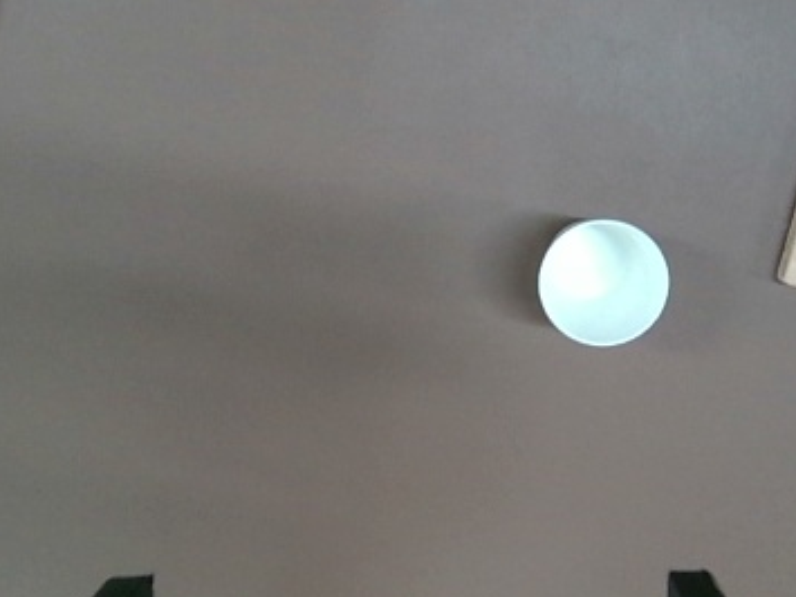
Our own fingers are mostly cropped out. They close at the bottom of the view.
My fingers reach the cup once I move 10.2 centimeters right, 1.1 centimeters up and 41.0 centimeters forward.
